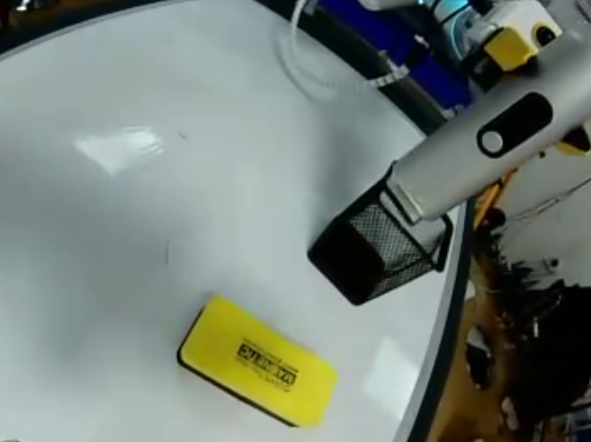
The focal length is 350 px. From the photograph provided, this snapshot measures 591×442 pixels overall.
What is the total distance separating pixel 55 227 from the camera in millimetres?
211

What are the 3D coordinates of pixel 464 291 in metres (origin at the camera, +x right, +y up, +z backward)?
(0.241, -0.084, -0.449)

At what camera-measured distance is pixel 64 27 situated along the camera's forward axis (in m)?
0.331

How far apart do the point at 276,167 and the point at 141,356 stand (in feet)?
0.747

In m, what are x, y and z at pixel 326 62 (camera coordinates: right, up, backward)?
(0.065, 0.284, -0.584)

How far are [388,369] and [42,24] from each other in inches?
22.54

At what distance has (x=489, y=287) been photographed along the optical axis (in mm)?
2189

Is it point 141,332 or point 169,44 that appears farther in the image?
point 169,44

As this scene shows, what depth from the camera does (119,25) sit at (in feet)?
1.234

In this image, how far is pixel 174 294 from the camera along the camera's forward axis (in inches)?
9.22

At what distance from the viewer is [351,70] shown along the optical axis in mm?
620

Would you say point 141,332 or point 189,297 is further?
point 189,297

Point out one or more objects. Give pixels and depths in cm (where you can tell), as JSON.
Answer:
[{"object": "eraser", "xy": [257, 361], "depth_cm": 20.9}, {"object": "holder", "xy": [379, 246]}]

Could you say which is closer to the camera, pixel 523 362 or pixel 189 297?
pixel 189 297

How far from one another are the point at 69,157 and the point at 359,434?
338mm

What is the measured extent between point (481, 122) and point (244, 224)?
0.670 feet

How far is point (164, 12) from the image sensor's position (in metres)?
0.442

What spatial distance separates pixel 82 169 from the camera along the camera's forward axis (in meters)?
0.246
